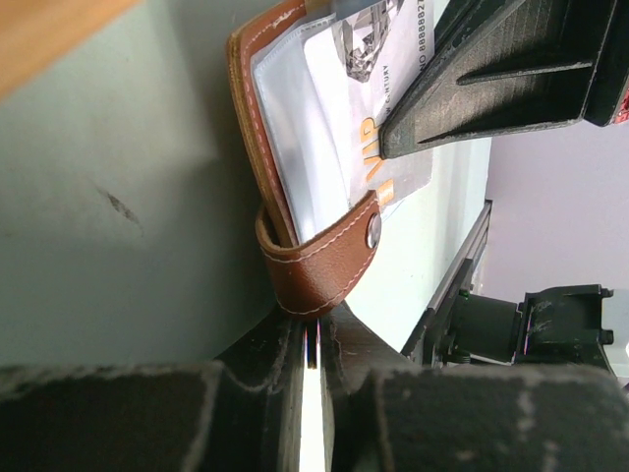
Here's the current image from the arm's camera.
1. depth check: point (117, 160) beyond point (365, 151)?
no
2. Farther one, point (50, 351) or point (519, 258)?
point (519, 258)
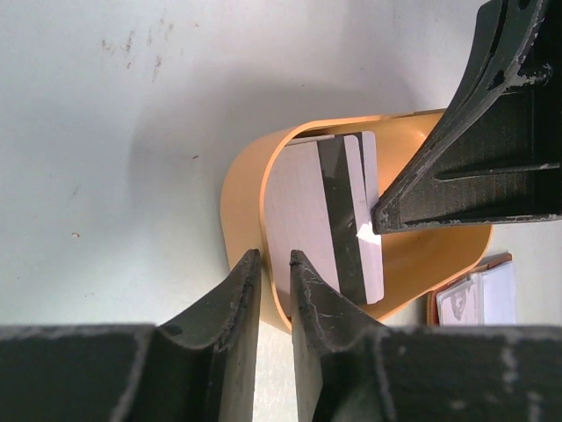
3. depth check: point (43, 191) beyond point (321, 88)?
no
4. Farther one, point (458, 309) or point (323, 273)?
point (458, 309)
